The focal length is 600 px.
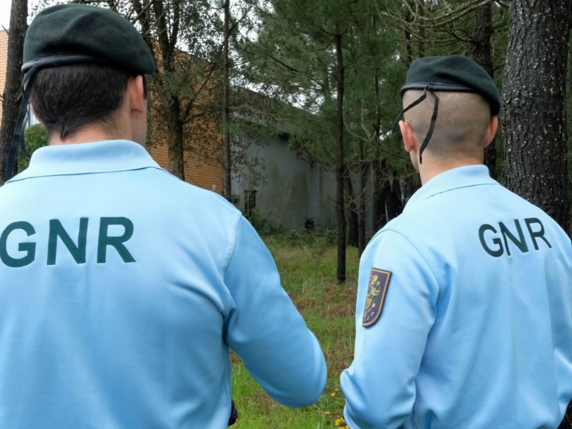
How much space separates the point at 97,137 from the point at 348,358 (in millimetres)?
5105

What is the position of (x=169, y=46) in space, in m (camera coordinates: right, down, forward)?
(-2.76, -4.00, 14.28)

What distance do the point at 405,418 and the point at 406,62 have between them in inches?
403

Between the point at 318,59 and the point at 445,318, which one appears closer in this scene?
the point at 445,318

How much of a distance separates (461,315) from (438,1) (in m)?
8.75

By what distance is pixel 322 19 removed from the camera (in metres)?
10.3

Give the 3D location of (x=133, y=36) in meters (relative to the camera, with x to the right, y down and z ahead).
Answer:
(-0.35, -0.41, 1.38)

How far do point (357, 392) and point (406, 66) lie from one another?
1034 cm

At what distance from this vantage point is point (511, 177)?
3.22m

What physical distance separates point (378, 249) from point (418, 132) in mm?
432

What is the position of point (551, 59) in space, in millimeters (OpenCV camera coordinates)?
(1372, -803, 3123)

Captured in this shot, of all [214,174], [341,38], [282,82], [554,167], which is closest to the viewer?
[554,167]

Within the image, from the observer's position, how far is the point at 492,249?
5.62 feet

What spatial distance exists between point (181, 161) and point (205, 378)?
13193mm

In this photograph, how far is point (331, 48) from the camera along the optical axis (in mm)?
11008

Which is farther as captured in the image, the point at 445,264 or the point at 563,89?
the point at 563,89

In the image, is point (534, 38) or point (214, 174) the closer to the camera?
point (534, 38)

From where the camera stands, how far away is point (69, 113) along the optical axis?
133cm

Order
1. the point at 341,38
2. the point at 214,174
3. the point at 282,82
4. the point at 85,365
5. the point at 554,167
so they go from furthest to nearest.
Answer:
the point at 214,174, the point at 282,82, the point at 341,38, the point at 554,167, the point at 85,365

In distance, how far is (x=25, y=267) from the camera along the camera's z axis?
1.21 meters

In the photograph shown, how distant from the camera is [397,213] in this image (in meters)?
21.0

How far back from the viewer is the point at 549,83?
10.2 ft

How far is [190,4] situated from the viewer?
46.1ft
